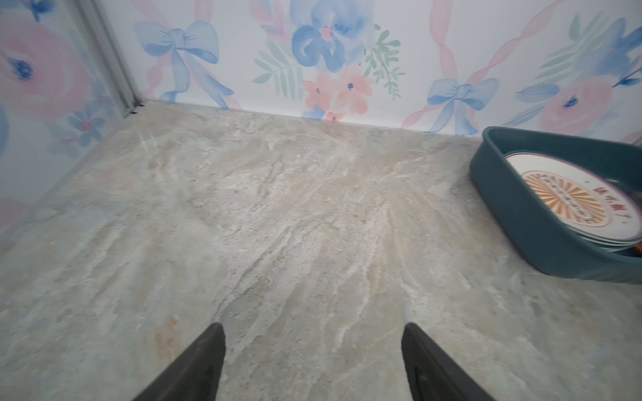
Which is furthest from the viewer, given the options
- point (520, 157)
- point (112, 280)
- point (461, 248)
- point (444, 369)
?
point (520, 157)

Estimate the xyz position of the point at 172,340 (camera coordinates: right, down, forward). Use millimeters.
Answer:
(-127, 112, 198)

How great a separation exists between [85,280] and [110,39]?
409 millimetres

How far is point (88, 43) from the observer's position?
0.39m

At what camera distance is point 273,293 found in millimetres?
234

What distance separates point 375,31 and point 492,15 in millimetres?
201

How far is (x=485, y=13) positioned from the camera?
39.0 centimetres

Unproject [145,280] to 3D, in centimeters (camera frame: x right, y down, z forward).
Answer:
(-17.4, 7.2, 22.8)

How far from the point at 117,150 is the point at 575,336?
63.3 centimetres

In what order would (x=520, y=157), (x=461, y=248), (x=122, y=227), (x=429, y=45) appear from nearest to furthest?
(x=122, y=227)
(x=461, y=248)
(x=520, y=157)
(x=429, y=45)

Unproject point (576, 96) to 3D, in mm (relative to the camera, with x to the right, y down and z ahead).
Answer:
(560, -219, 482)

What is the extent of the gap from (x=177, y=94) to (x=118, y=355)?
1.505 ft

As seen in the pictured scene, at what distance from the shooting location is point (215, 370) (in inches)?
3.21

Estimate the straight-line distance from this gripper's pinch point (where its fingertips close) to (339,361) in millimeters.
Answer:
137

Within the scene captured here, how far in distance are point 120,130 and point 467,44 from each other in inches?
25.06

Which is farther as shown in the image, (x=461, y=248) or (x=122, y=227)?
(x=461, y=248)

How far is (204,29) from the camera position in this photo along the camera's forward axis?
1.314 ft

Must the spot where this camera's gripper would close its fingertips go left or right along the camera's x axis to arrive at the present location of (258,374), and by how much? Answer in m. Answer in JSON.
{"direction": "left", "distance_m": 0.049}

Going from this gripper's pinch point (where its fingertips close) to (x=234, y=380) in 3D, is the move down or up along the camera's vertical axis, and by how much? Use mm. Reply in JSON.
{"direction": "down", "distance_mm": 85}

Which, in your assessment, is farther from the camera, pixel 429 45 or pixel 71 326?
pixel 429 45

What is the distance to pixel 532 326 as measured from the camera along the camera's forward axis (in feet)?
0.80

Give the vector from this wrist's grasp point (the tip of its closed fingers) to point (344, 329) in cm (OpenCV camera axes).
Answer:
(2.7, 6.4, 12.5)

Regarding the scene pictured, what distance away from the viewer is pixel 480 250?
0.997 feet

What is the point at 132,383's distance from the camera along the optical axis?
0.18 meters

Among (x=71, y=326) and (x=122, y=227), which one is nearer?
(x=71, y=326)

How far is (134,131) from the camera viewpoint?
380 millimetres

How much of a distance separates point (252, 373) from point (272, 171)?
0.25 m
